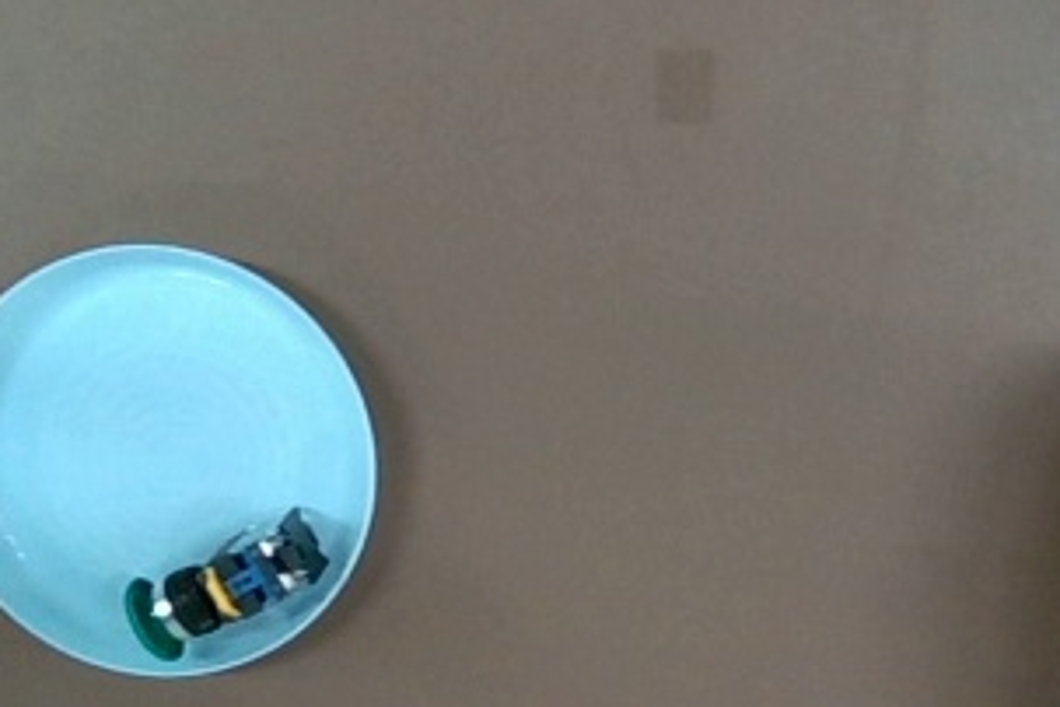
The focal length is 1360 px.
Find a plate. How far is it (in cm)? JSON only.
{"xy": [131, 400], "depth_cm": 57.8}
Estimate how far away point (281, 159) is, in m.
0.563
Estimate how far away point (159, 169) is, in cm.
56.3
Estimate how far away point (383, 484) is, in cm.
58.8
